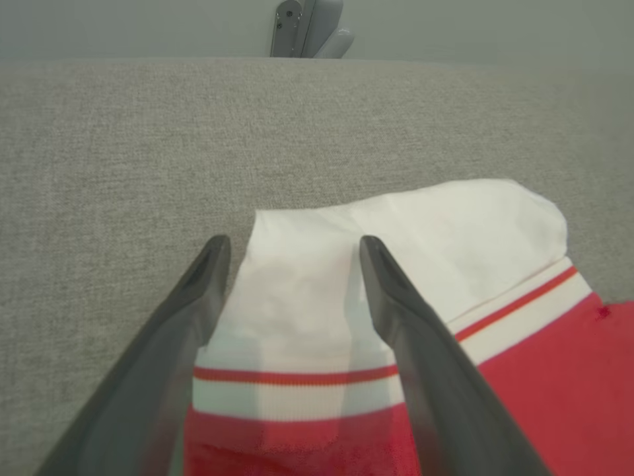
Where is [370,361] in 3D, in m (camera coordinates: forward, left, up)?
(0.108, -0.017, -0.040)

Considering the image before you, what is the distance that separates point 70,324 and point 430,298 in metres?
0.128

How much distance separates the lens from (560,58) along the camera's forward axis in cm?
66.4

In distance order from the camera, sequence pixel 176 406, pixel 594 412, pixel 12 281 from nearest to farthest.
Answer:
pixel 176 406 < pixel 12 281 < pixel 594 412

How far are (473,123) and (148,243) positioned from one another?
19.1 centimetres

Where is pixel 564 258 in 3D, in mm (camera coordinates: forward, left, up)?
(150, -110, -9)

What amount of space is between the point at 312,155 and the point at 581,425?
0.150 m

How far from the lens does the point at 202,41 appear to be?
1.399ft

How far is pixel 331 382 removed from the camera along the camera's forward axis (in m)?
0.104

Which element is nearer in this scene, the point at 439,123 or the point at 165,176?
the point at 165,176

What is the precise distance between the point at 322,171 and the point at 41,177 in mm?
118

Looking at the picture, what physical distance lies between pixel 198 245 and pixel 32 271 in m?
0.057

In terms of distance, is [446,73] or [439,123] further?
[446,73]

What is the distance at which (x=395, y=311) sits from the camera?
0.263 feet

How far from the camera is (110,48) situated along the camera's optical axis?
1.279 ft

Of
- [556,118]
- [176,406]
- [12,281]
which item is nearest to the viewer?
[176,406]

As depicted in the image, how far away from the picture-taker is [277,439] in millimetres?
96

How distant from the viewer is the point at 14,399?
0.284 feet

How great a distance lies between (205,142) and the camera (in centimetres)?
14.4

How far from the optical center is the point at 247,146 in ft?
0.487

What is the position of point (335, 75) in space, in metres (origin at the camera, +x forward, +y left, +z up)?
(0.195, -0.012, 0.100)
